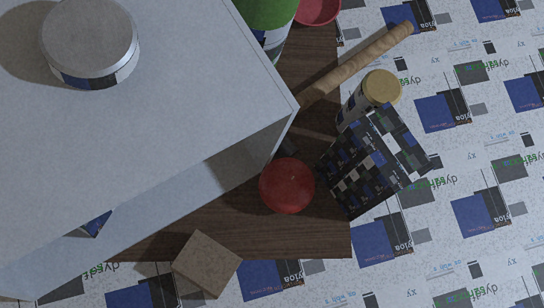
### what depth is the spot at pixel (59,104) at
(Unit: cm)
50.3 centimetres

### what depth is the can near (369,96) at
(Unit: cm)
67.1 centimetres

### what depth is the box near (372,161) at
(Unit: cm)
60.7 centimetres

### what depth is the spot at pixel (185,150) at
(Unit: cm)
50.9 centimetres

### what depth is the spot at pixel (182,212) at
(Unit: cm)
71.6 centimetres

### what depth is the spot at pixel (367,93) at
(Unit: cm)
67.2 centimetres

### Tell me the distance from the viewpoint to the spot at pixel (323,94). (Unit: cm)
78.9 centimetres

